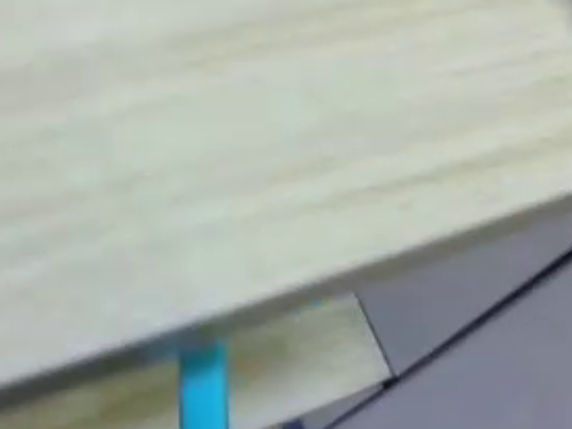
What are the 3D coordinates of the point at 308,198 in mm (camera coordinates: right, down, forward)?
(3, -2, 104)

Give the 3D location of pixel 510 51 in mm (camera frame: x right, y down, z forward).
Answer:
(39, -28, 126)

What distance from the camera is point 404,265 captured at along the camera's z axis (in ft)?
0.35

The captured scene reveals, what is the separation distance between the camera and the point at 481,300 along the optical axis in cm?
49.8

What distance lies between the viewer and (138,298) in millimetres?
93

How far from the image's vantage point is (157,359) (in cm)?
9.7

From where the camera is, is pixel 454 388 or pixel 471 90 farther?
pixel 454 388

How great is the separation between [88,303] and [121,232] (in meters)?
0.01

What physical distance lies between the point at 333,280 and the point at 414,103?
0.03 meters

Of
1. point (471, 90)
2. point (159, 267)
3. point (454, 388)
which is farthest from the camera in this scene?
point (454, 388)

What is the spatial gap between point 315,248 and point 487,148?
1.35 inches

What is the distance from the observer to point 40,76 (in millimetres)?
104

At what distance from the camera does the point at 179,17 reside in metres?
0.11

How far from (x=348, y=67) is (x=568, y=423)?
0.43 metres

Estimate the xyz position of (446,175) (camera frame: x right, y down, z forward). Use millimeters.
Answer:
(24, -6, 111)

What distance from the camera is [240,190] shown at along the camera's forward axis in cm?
10.2

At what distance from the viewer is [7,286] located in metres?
0.09

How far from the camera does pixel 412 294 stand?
49.0 centimetres

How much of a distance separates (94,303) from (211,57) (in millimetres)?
42

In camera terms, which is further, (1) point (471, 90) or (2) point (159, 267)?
(1) point (471, 90)

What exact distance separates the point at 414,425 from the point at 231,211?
0.38 m

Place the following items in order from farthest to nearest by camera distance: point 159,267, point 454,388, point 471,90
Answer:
point 454,388 → point 471,90 → point 159,267
